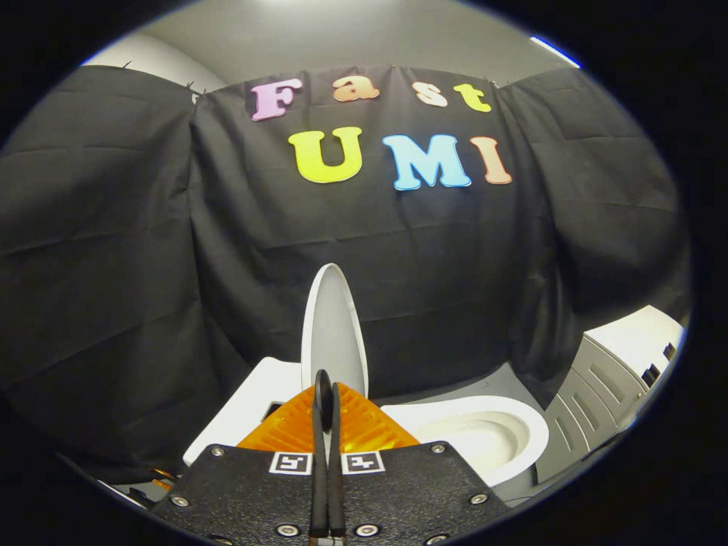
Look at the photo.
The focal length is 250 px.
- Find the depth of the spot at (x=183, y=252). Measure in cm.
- approximately 81.5 centimetres
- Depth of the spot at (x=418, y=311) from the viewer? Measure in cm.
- approximately 102.5 centimetres
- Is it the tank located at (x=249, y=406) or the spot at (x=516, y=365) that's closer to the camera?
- the tank located at (x=249, y=406)
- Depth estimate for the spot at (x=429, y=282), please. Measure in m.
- approximately 1.015 metres
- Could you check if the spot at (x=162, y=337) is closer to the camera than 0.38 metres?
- no
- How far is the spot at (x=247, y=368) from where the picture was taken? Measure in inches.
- approximately 41.5 inches
